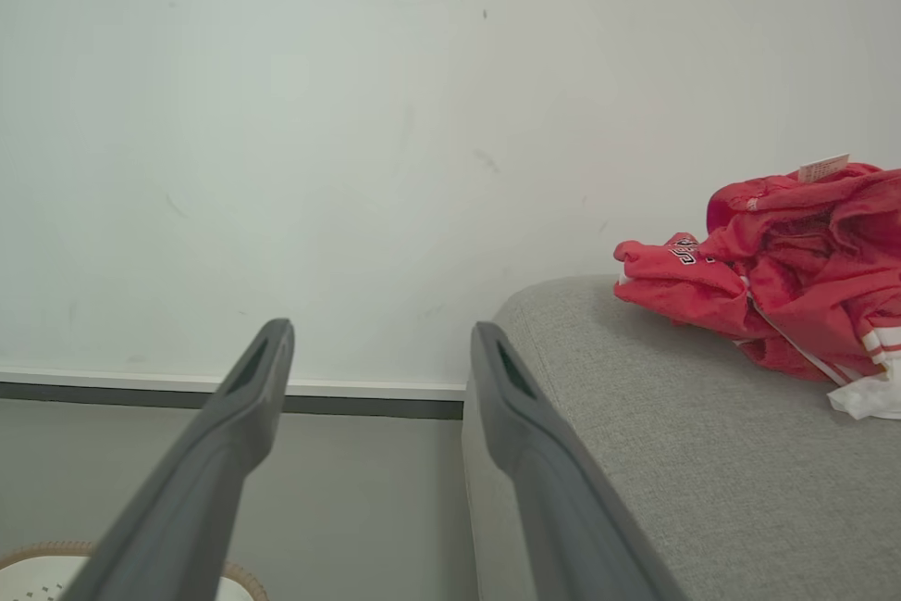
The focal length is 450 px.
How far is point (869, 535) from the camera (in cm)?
20.2
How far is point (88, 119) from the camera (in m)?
0.568
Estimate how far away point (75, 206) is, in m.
0.627
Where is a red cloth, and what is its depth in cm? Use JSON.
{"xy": [852, 249], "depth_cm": 26.4}
